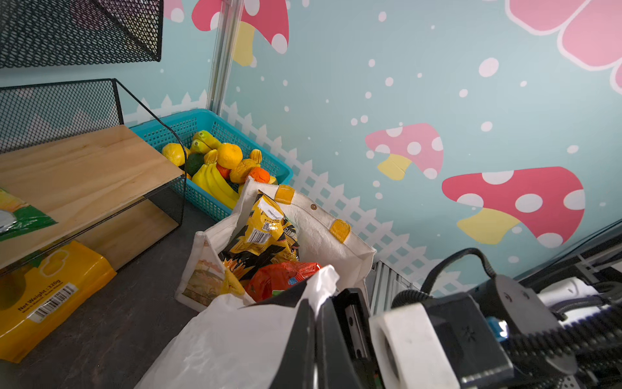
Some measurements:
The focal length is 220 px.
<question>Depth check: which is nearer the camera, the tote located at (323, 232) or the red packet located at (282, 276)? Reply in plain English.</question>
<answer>It looks like the red packet is nearer.</answer>
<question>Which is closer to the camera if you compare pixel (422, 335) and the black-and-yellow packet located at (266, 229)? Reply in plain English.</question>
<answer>I'd say pixel (422, 335).</answer>
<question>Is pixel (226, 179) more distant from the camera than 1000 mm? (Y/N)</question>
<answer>N</answer>
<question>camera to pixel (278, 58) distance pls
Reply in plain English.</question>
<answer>That's 580 mm.</answer>
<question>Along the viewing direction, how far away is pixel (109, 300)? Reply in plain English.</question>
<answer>Somewhere near 376 mm.</answer>
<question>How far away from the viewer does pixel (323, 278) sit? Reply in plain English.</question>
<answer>Around 91 mm.</answer>
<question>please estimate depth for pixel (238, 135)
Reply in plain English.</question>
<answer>I'd say 682 mm.</answer>
